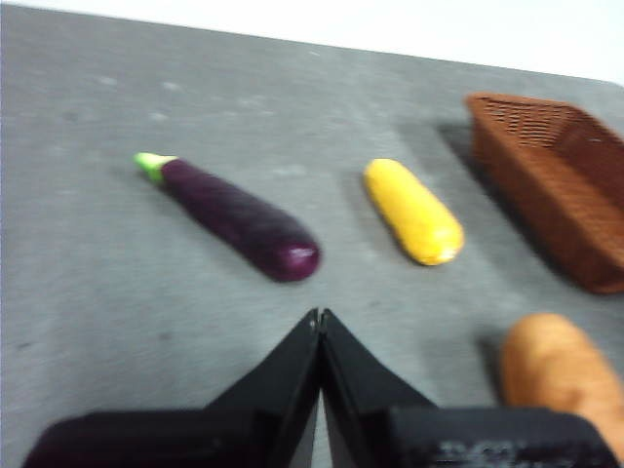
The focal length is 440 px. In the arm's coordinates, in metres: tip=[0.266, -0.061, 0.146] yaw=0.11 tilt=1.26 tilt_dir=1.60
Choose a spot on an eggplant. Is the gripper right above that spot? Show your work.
Eggplant: at (239, 218)
Where the gripper would land: below the picture
Offset right in the picture ~ -0.035 m
Offset up in the picture ~ 0.170 m
Picture right, in the arm's axes = (cos(yaw), sin(yaw)) = (cos(0.11), sin(0.11)) = (0.994, 0.110)
Picture up, in the arm's axes = (-sin(yaw), cos(yaw)) = (-0.110, 0.994)
Move = offset right * picture right + offset up * picture up = -0.035 * (0.994, 0.110) + 0.170 * (-0.110, 0.994) = (-0.053, 0.165) m
Target = tip + move = (0.266, -0.061) + (-0.053, 0.165) = (0.213, 0.104) m
Distance to move = sqrt((-0.053)**2 + 0.165**2) = 0.173 m
Lined up (within 0.02 m)? 0.173 >= 0.02, so no
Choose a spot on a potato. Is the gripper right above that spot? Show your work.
Potato: at (562, 375)
Where the gripper would land: below the picture
Offset right in the picture ~ 0.157 m
Offset up in the picture ~ 0.056 m
Picture right, in the arm's axes = (cos(yaw), sin(yaw)) = (cos(0.11), sin(0.11)) = (0.994, 0.110)
Picture up, in the arm's axes = (-sin(yaw), cos(yaw)) = (-0.110, 0.994)
Move = offset right * picture right + offset up * picture up = 0.157 * (0.994, 0.110) + 0.056 * (-0.110, 0.994) = (0.150, 0.073) m
Target = tip + move = (0.266, -0.061) + (0.150, 0.073) = (0.416, 0.012) m
Distance to move = sqrt(0.150**2 + 0.073**2) = 0.167 m
Lined up (within 0.02 m)? 0.167 >= 0.02, so no
